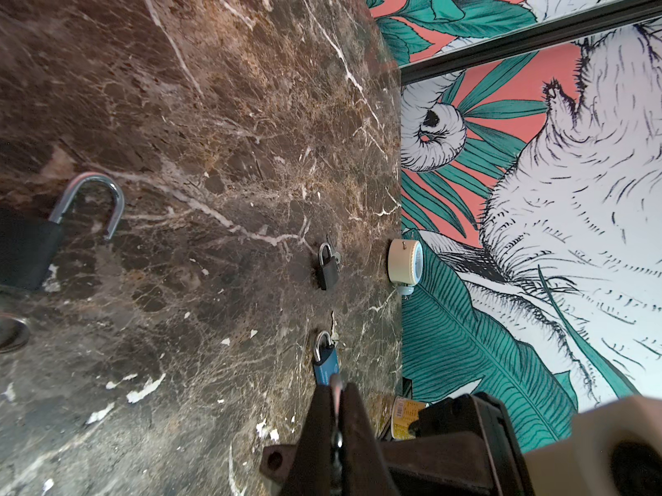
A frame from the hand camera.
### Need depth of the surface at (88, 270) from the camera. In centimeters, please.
around 14.2 cm

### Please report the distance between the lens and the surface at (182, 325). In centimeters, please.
around 18.6 cm

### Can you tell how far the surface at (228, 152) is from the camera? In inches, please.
around 8.5 in

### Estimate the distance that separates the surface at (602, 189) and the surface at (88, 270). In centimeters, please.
around 75.8 cm

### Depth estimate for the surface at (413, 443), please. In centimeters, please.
around 11.8 cm

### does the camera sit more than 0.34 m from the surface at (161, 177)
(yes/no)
no

